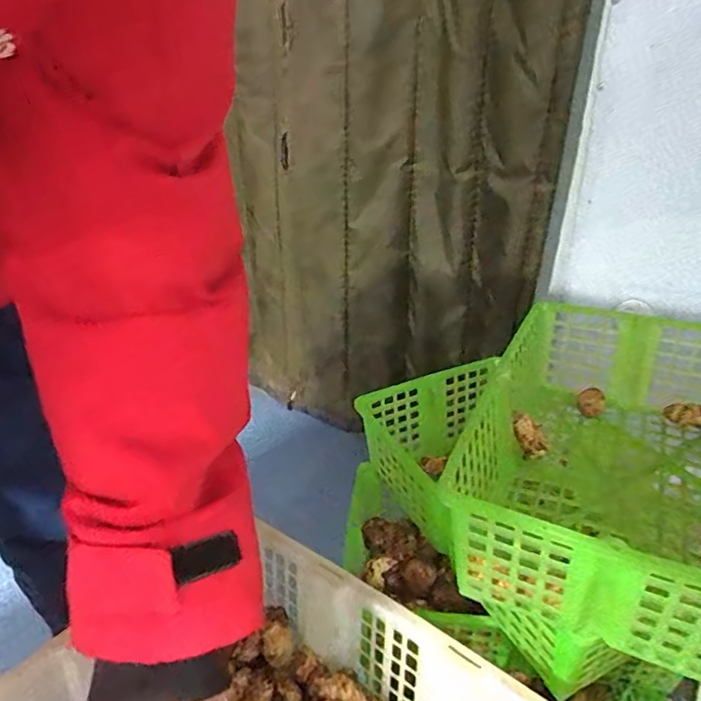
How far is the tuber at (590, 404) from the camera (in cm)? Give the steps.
Edges: (590, 387), (590, 418)
Actual span: about 3.4 cm
Apparent span = 418 - 387 = 31 px
Focal length: about 560 px
Depth = focal length * actual span / apparent span = 560 * 3.4 / 31 = 61.4 cm
